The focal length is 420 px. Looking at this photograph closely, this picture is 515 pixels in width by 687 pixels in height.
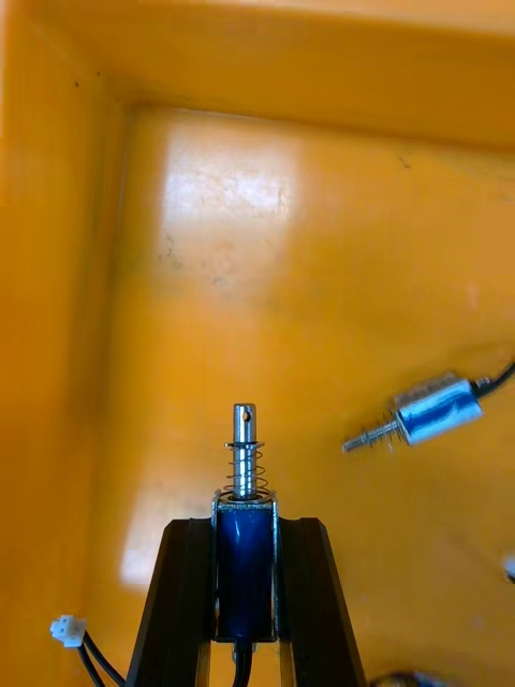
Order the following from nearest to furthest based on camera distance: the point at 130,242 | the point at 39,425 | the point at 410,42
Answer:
the point at 410,42, the point at 39,425, the point at 130,242

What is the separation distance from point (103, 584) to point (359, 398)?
0.505ft

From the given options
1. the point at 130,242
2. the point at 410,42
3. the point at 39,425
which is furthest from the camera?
the point at 130,242

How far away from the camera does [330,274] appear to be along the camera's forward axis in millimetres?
169

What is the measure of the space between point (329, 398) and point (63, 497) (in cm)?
11.9

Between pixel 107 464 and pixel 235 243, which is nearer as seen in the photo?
pixel 235 243

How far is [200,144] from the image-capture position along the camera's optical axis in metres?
0.167

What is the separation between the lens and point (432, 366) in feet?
0.555

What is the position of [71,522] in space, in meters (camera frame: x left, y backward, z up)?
(0.078, -0.185, -0.084)

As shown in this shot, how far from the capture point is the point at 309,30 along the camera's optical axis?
101 millimetres

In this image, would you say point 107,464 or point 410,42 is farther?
point 107,464

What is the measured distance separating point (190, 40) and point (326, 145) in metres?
0.067

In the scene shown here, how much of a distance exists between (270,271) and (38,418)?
104mm

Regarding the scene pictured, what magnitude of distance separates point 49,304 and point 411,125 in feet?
0.461

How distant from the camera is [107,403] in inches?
7.43

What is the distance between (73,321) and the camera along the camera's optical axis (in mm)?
162

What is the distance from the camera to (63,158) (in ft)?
0.459

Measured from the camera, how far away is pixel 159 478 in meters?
0.192

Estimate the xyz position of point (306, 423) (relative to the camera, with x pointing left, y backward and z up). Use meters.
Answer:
(-0.025, -0.179, -0.038)

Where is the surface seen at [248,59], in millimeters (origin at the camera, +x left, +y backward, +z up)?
(0, -119, 78)

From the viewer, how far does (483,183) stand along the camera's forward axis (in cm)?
15.7

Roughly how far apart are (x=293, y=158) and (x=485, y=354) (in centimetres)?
10.8
